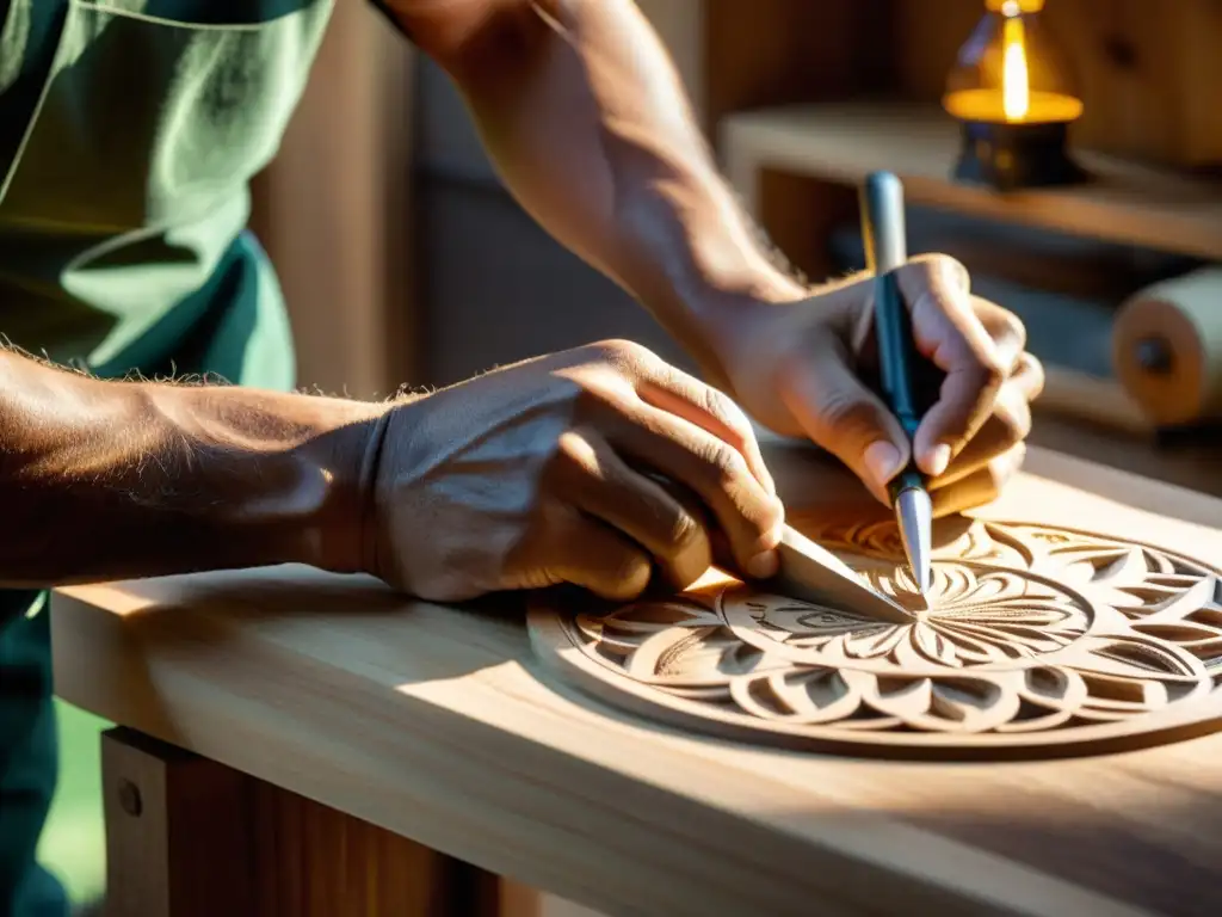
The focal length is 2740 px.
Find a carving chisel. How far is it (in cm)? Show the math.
Position in the image: (898, 359)
Opposite edges: (878, 172), (923, 595)
Size in pixels = sqrt((923 - 878)^2 + (595 - 172)^2) = 425 px
Real size ≈ 14.5 cm
Distance from the camera = focal length * real size / size in pixels = 2740 * 14.5 / 425 = 93.5 cm
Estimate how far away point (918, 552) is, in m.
0.873
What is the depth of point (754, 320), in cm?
99.6
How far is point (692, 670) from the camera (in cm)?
80.5
